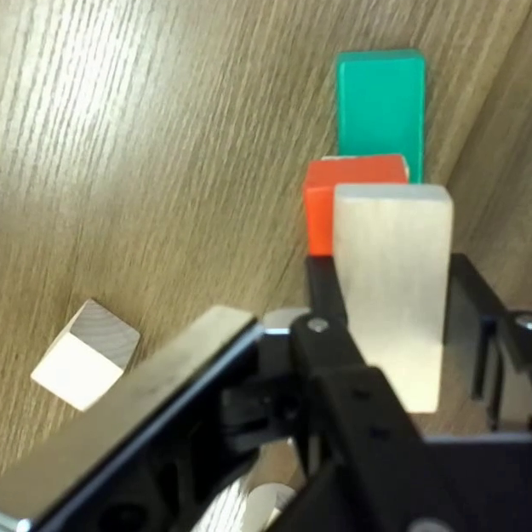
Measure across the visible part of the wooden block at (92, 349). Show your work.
Real size ~ 4.0 cm
Opposite edges: (60, 398), (115, 316)
Size in the image = sqrt((115 - 60)**2 + (398 - 316)**2) = 99 px
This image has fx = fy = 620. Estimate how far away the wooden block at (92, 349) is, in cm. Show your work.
Distance from the camera = focal length * real size / size in the image = 620 * 4.0 / 99 = 25.1 cm
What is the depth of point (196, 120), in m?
0.248
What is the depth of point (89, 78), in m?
0.244
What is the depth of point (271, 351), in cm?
12.9
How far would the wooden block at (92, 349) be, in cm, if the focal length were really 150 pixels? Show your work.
Distance from the camera = focal length * real size / size in the image = 150 * 4.0 / 99 = 6.1 cm
